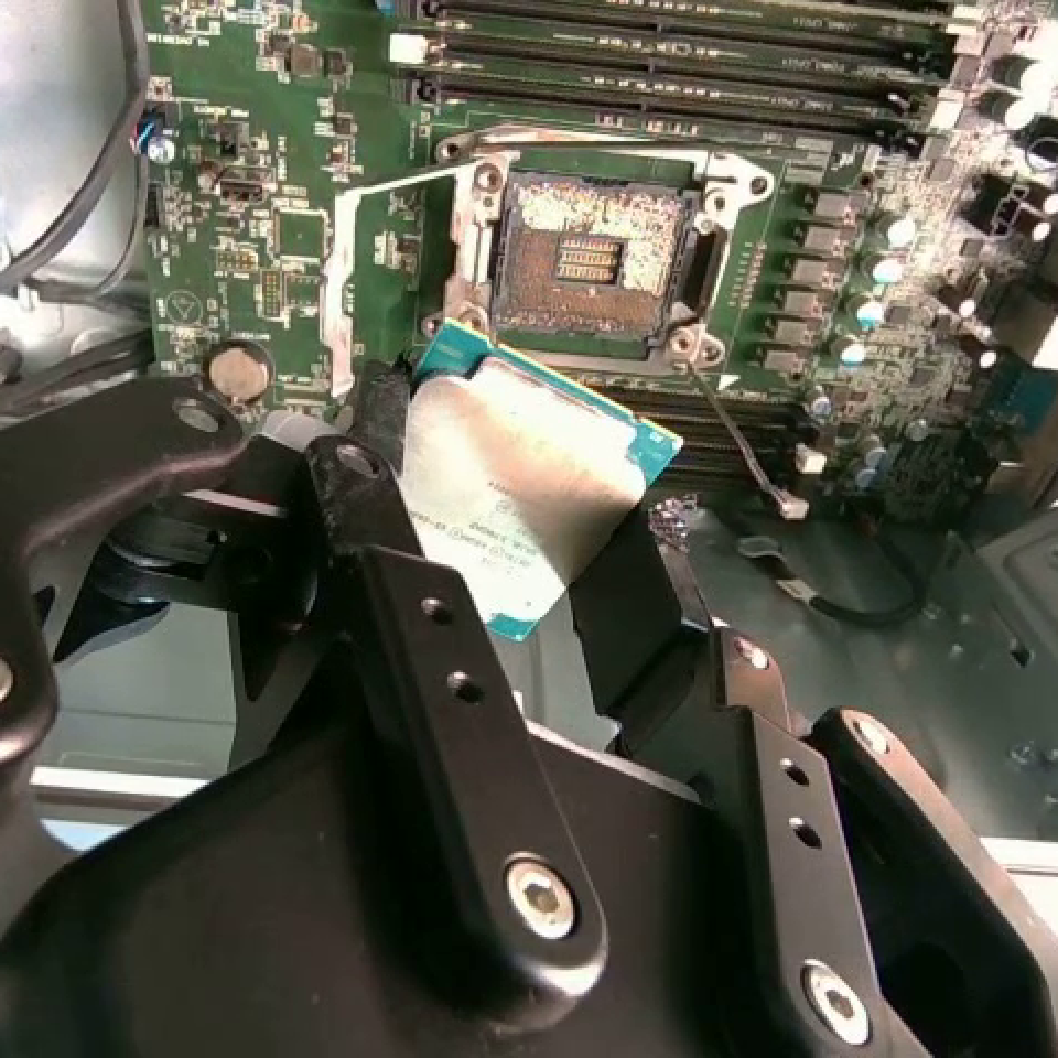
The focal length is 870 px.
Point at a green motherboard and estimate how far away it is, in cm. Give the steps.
Location: (792, 208)
Opposite edges: (150, 261), (1043, 261)
Apparent size = 1043 − 150 = 893 px
Physical size ≈ 28.6 cm
Depth = focal length × physical size / apparent size = 870 × 28.6 / 893 = 27.9 cm
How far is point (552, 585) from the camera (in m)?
0.147
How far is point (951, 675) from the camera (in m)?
0.274
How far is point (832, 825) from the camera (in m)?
0.088
